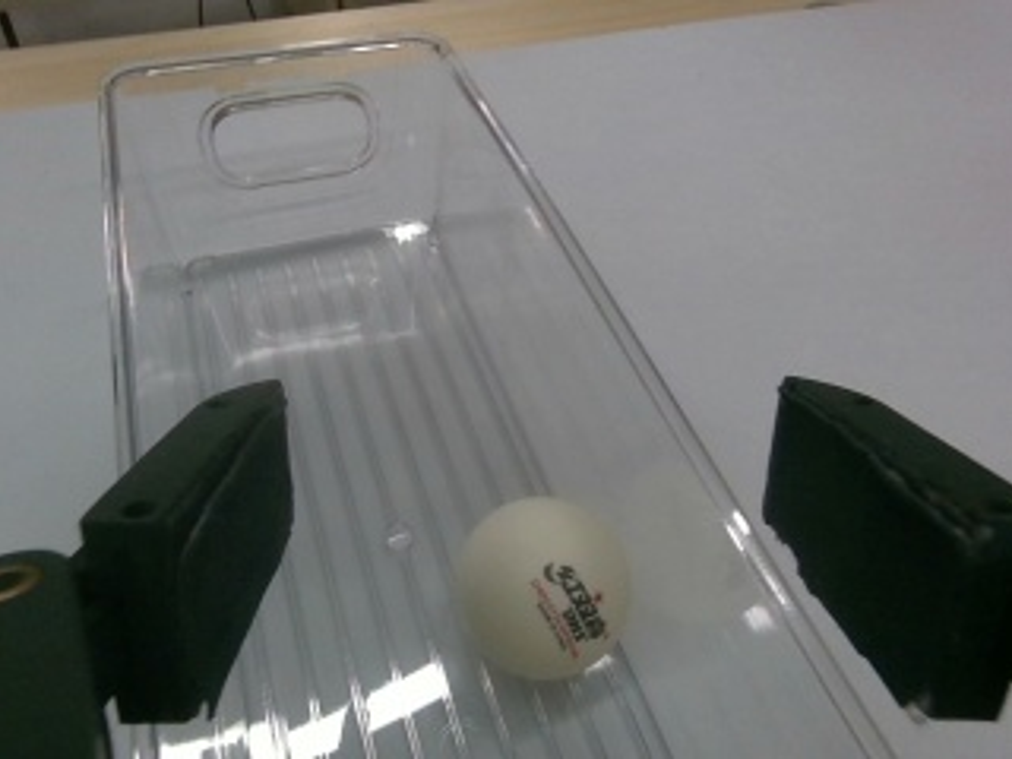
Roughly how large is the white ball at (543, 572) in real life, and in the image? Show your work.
Actual size ≈ 3.8 cm
Opposite edges: (543, 498), (543, 678)
Size in pixels = 678 - 498 = 180 px
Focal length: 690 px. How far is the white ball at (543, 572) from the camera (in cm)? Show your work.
Depth = focal length × actual size / size in pixels = 690 × 3.8 / 180 = 14.6 cm
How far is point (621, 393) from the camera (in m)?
0.224
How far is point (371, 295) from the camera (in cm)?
24.3
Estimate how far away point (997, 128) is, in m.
0.331
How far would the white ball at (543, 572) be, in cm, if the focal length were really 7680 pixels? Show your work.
Depth = focal length × actual size / size in pixels = 7680 × 3.8 / 180 = 162.1 cm
